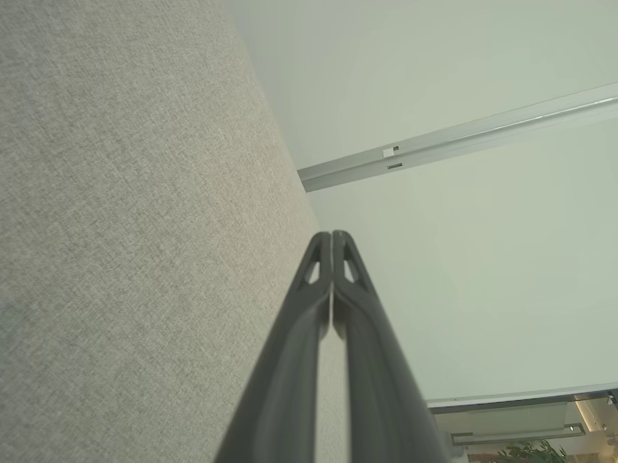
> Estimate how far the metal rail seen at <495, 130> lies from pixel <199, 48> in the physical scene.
0.624 metres.
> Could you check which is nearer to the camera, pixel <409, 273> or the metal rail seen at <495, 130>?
The metal rail seen at <495, 130>.
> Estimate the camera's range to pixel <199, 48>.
0.264 metres.
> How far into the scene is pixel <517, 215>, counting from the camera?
0.742 metres.
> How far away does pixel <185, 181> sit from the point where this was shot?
0.219 metres.
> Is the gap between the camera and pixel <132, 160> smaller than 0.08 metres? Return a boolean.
False
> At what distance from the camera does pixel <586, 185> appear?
0.670 metres.
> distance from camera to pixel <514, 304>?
0.876 metres.
